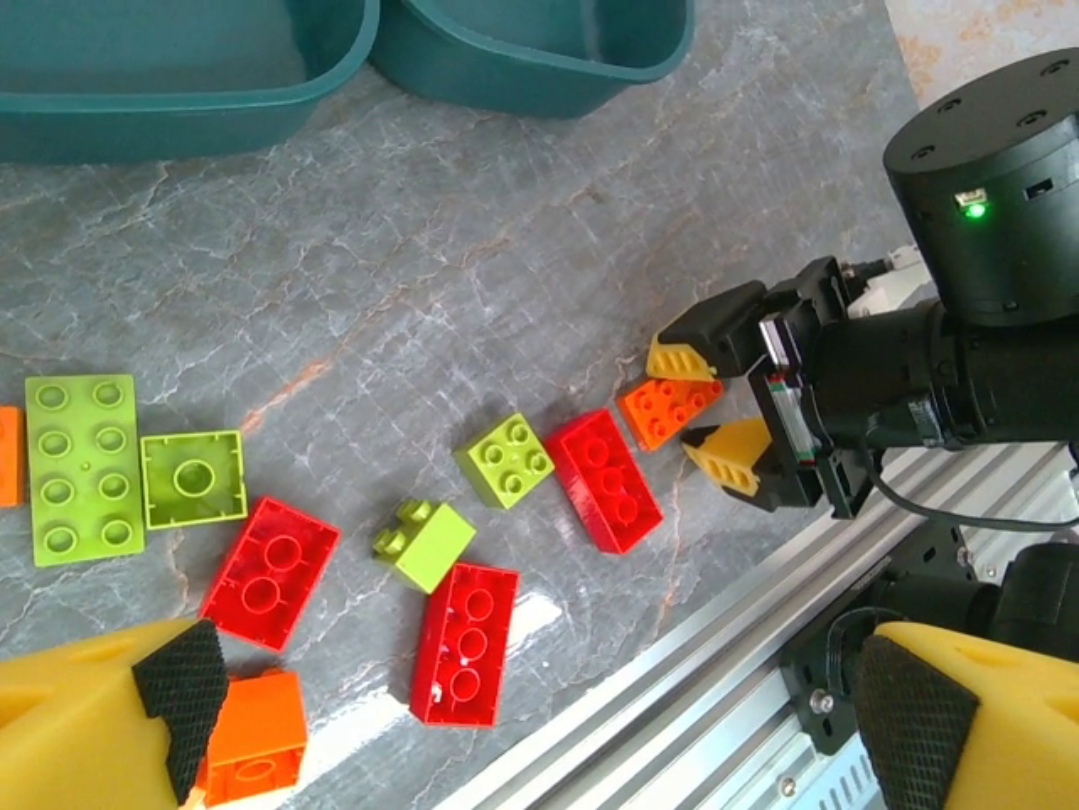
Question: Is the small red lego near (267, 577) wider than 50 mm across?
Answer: No.

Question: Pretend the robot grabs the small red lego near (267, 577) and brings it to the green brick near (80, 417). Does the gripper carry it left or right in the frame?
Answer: left

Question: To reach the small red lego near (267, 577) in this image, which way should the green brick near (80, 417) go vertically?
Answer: down

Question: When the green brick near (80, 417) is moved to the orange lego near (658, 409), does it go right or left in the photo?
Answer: right

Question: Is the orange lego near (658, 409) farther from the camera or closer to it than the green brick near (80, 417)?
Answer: farther

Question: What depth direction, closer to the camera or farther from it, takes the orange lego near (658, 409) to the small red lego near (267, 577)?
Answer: closer

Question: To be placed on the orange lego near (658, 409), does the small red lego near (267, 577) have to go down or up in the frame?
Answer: up

